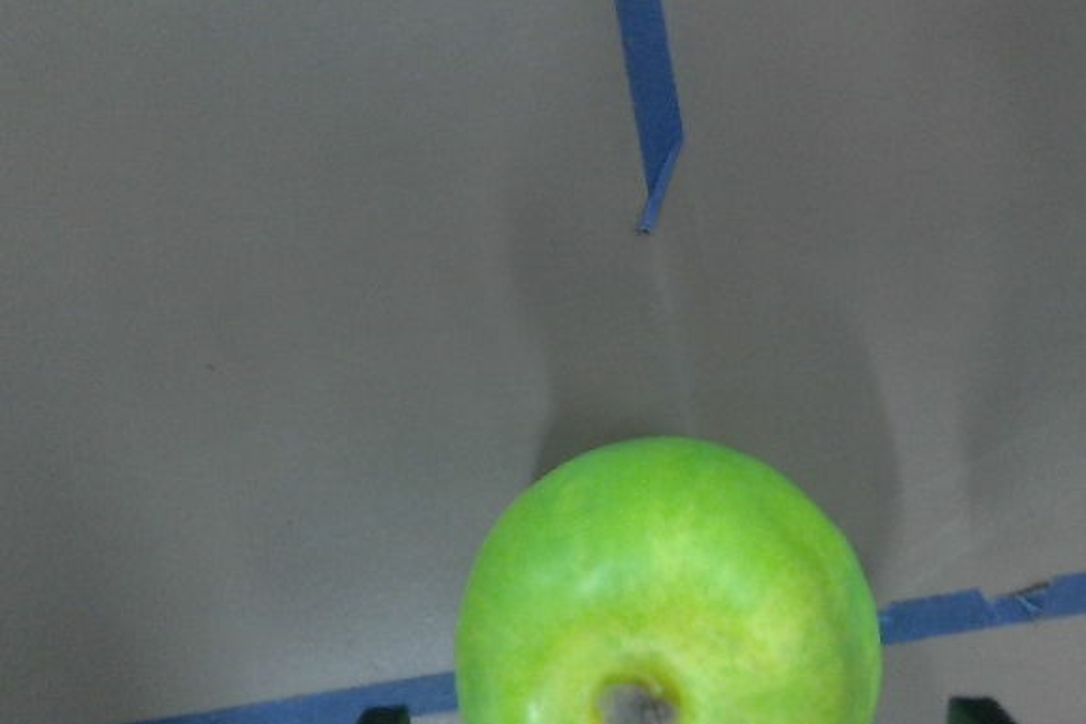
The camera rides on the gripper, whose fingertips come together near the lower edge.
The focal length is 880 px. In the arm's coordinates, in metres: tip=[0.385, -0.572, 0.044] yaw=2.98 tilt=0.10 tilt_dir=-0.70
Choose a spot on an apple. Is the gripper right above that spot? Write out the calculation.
Apple: at (669, 641)
Spot straight below the gripper: (672, 720)
Error right in the picture ≈ 0.000 m
Error up in the picture ≈ 0.020 m
Picture right, in the arm's axes = (cos(yaw), sin(yaw)) = (cos(2.98), sin(2.98)) = (-0.987, 0.161)
Picture up, in the arm's axes = (-sin(yaw), cos(yaw)) = (-0.161, -0.987)
Move = error right * picture right + error up * picture up = 0.000 * (-0.987, 0.161) + 0.020 * (-0.161, -0.987) = (-0.003, -0.020) m
Target = tip + move = (0.385, -0.572) + (-0.003, -0.020) = (0.382, -0.592) m
Length of the move = sqrt((-0.003)^2 + (-0.020)^2) = 0.02022 m
Lined up (within 0.02 m)? 0.02022 >= 0.02, so no
